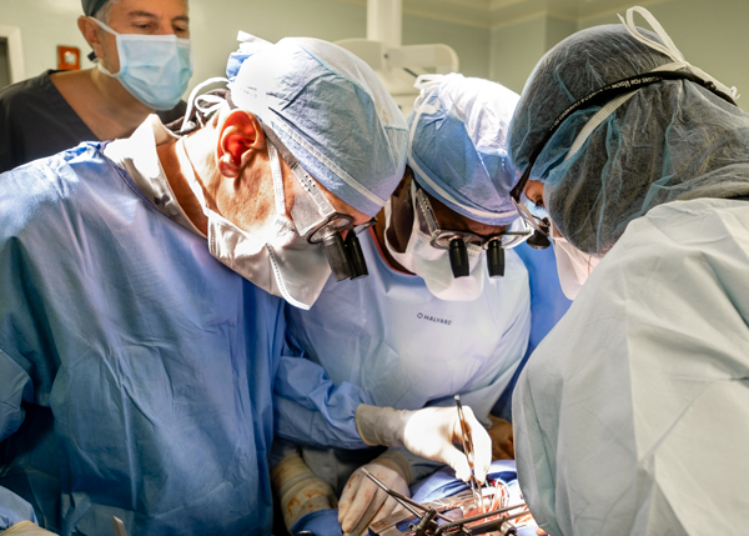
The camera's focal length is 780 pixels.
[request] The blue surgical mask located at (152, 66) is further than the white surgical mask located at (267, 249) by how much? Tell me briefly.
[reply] My estimate is 0.342 metres.
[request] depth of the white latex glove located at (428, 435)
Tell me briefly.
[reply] 1.056 metres or so.
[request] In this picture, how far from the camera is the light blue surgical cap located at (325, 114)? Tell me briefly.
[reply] The camera is 0.876 metres from the light blue surgical cap located at (325, 114).
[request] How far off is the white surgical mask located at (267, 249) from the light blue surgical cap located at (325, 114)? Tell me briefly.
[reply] Roughly 0.169 metres in a straight line.
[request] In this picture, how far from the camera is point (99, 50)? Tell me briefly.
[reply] It's roughly 1.243 metres from the lens.
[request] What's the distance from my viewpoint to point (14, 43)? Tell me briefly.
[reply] The camera is 1.488 metres from point (14, 43).
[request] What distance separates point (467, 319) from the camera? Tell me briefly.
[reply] Its depth is about 1.160 metres.
